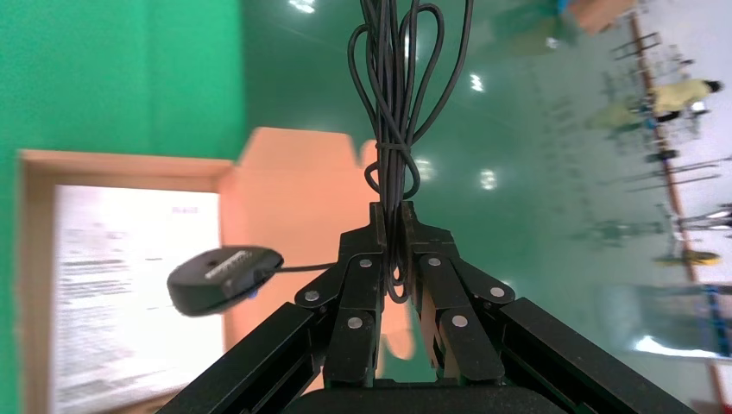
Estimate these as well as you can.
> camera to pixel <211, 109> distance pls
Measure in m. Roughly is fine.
0.45 m.
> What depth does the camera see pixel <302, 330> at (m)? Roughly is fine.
0.09 m.
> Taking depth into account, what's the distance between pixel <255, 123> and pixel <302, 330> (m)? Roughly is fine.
0.44 m.
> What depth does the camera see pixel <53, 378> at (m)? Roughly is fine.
0.31 m.
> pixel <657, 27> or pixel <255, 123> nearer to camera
Pixel <255, 123>.
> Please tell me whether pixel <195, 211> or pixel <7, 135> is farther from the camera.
Pixel <195, 211>.
